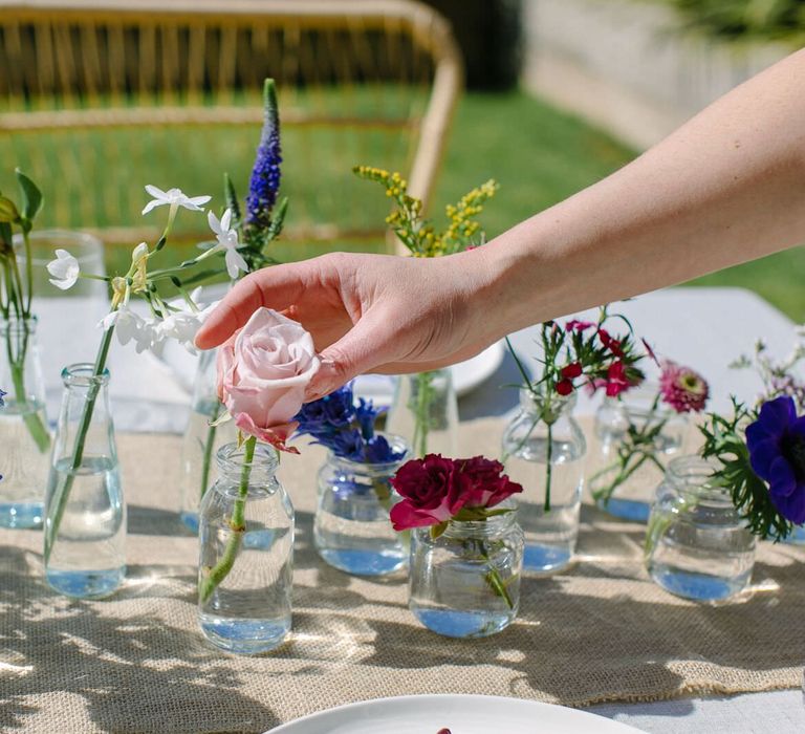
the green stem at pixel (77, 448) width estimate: 0.006 m.
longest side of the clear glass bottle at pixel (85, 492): 0.141 m.
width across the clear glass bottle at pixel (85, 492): 0.044 m.
